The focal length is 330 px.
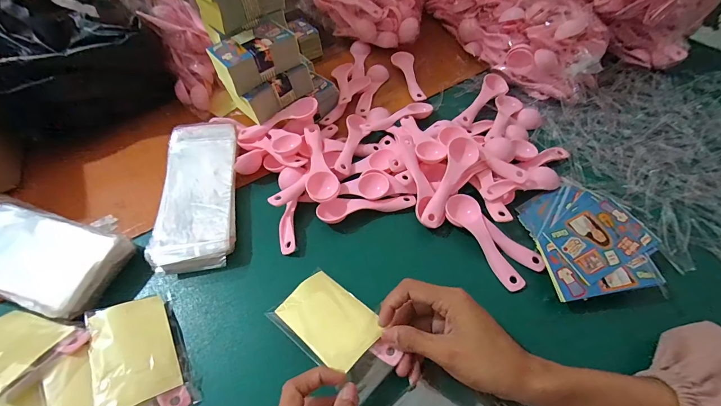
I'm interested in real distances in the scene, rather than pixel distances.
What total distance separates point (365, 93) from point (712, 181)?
1.411ft

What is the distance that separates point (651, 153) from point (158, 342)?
581mm

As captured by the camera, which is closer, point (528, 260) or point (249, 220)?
point (528, 260)

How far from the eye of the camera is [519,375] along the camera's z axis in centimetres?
22.8

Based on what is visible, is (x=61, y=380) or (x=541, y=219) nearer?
(x=61, y=380)

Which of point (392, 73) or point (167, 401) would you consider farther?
point (392, 73)

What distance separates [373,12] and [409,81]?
0.133 metres

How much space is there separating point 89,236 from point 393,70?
0.449 m

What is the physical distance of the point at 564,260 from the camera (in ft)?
1.016

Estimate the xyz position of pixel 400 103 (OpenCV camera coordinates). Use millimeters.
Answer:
(60, -149, 494)

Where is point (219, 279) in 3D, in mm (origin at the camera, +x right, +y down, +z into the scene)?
(-148, 80, 344)

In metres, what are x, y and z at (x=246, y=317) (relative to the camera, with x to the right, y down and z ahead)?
(-0.113, 0.113, 0.324)

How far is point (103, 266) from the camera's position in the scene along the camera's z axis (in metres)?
0.318

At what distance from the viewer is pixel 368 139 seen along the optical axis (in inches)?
17.49

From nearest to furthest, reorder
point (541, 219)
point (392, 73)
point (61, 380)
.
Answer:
1. point (61, 380)
2. point (541, 219)
3. point (392, 73)

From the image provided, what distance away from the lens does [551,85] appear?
46.5 cm

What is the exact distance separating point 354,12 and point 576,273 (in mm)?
489

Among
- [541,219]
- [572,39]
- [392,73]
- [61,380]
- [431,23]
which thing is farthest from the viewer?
[431,23]

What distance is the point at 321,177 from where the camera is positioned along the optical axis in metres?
0.374

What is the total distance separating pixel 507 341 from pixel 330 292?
164mm

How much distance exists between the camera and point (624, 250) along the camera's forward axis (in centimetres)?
30.8

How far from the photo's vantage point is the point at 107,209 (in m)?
0.395

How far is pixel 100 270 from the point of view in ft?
1.036
